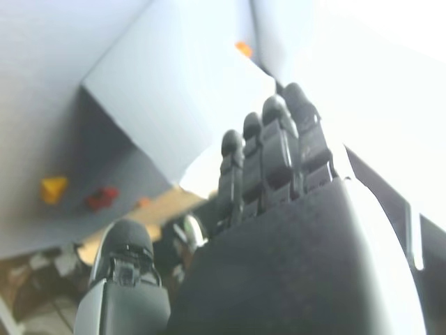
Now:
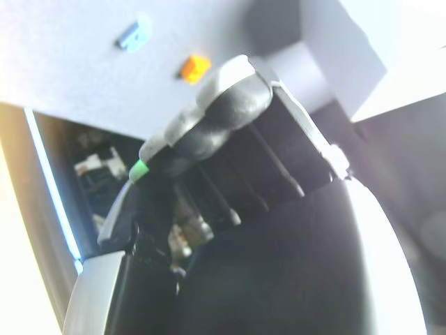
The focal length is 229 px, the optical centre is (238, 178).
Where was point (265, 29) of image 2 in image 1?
[111, 136]
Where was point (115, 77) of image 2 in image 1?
out of view
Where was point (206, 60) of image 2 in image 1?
[62, 177]
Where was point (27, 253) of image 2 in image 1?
out of view
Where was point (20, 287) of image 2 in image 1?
out of view
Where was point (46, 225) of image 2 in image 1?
out of view
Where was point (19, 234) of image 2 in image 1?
out of view
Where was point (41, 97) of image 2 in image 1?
out of view
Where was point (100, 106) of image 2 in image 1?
out of view
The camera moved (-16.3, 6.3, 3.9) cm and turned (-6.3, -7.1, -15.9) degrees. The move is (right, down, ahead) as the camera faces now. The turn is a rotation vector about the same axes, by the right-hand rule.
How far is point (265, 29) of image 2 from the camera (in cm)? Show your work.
Same point in image 1: (111, 136)
Lens distortion: small
Corrected for the turn = (111, 136) rotated by (6.3, 7.1, 15.9) degrees = (161, 84)
Shift in x = 161 - 265 = -104 px
Pixels from centre = 161 - 238 = -77 px
Depth = (focal length * move right - pixels from centre * move ahead) / shift = (229 * (-16.3) - (-77) * 3.9) / (-104) = (-3732.7 - (-300.3)) / (-104) = -3432.4 / (-104) = 33.0 cm
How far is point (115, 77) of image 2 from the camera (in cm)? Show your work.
Same point in image 1: out of view, so can't triangulate
Depth ~ 28.9 cm
